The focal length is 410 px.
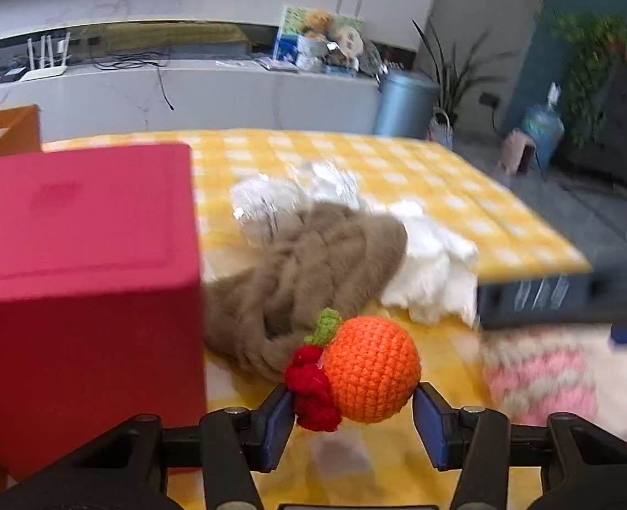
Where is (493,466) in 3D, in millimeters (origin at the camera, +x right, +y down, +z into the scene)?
(34, 41, 67)

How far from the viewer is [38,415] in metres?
0.120

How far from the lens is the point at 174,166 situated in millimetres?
167

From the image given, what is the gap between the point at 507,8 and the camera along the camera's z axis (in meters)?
1.804

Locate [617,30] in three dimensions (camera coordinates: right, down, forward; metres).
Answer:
(1.850, -1.515, 1.786)

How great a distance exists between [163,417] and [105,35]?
1786 mm

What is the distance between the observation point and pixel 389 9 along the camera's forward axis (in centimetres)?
169.0

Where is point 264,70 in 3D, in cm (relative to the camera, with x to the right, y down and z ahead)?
(-20.7, -73.0, 151.2)

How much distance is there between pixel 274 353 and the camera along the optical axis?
0.185 metres

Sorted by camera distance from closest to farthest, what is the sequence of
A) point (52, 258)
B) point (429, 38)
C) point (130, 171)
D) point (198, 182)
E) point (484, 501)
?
point (484, 501) < point (52, 258) < point (130, 171) < point (198, 182) < point (429, 38)

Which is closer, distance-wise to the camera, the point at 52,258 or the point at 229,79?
the point at 52,258

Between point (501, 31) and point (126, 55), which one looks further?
point (501, 31)

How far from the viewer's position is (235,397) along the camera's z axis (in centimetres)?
20.5

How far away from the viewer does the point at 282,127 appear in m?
1.647

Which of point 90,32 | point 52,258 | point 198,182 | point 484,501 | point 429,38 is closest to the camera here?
point 484,501

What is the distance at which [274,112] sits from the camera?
1.599 metres

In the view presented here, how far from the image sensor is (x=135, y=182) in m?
0.149

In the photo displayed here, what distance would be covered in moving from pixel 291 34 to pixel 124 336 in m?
1.806

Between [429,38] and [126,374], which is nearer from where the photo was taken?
[126,374]

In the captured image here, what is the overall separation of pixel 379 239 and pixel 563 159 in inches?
107.94

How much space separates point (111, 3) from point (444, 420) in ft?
6.060

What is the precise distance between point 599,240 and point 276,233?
1.821 m

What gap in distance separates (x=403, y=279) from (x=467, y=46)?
212.5 centimetres
